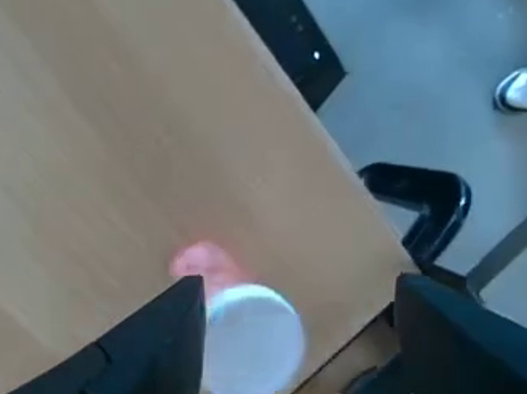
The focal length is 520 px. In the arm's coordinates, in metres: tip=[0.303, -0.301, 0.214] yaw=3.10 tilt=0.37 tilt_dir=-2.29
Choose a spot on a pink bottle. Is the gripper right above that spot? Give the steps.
Pink bottle: at (237, 329)
Where the gripper would land: (242, 244)
Error right in the picture: about -0.015 m
Error up in the picture: about -0.009 m
Picture right, in the arm's axes = (cos(yaw), sin(yaw)) = (cos(3.10), sin(3.10)) = (-0.999, 0.042)
Picture up, in the arm's axes = (-sin(yaw), cos(yaw)) = (-0.042, -0.999)
Move = error right * picture right + error up * picture up = -0.015 * (-0.999, 0.042) + (-0.009) * (-0.042, -0.999) = (0.015, 0.008) m
New position = tip + move = (0.303, -0.301) + (0.015, 0.008) = (0.318, -0.293) m
Length of the move = sqrt(0.015^2 + 0.008^2) = 0.017 m
Lined up (within 0.02 m)? 0.017 < 0.02, so yes
